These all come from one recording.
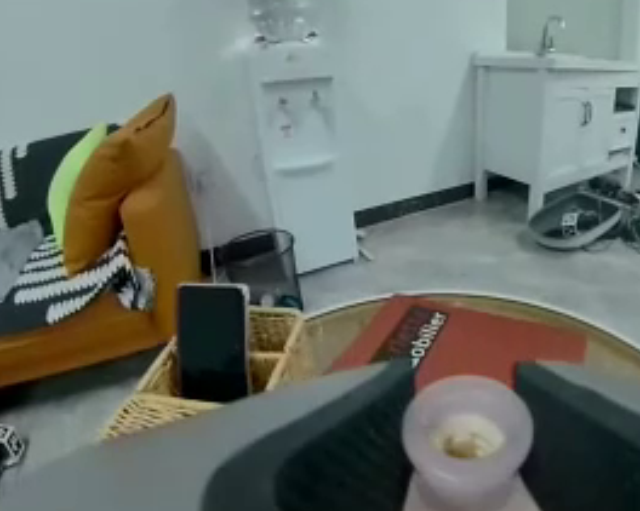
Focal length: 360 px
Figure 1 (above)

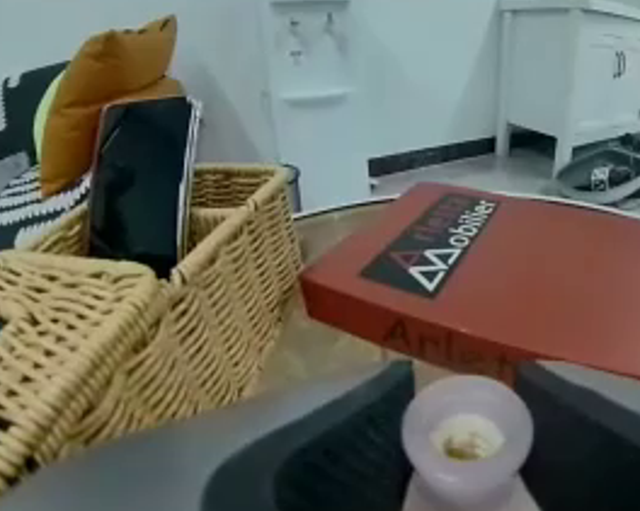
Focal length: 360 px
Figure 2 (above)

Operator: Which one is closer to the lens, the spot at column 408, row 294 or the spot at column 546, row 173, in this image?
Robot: The spot at column 408, row 294 is the nearer one.
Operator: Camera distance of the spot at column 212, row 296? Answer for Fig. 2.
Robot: That's 18 cm.
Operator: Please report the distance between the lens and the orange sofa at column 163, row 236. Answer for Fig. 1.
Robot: I'd say 92 cm.
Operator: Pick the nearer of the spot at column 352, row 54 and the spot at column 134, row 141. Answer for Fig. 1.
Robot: It looks like the spot at column 134, row 141 is nearer.
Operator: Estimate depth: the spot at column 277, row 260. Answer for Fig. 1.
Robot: It's about 127 cm away.
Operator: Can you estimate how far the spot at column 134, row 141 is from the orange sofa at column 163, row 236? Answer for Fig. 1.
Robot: Just about 22 cm.
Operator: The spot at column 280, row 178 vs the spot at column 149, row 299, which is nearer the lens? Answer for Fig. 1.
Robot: The spot at column 149, row 299 is closer.
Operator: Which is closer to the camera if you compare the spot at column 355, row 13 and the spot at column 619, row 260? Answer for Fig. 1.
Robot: The spot at column 619, row 260 sits closer.
